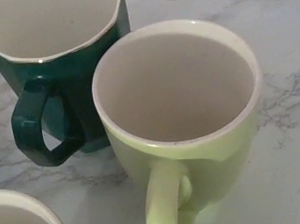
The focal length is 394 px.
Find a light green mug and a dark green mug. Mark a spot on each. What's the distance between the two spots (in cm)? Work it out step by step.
Light green mug: pixel (176, 110), depth ≈ 24.9 cm
Dark green mug: pixel (57, 31), depth ≈ 25.4 cm
Offset in the image plane ≈ 9.3 cm
Depth offset = 25.4 − 24.9 = 0.5 cm
Distance = √(offset in the image plane² + depth offset²) = √(9.3² + 0.5²) = 9.3 cm
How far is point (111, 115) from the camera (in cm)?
19.5
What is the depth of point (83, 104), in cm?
22.9
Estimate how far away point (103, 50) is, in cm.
20.6
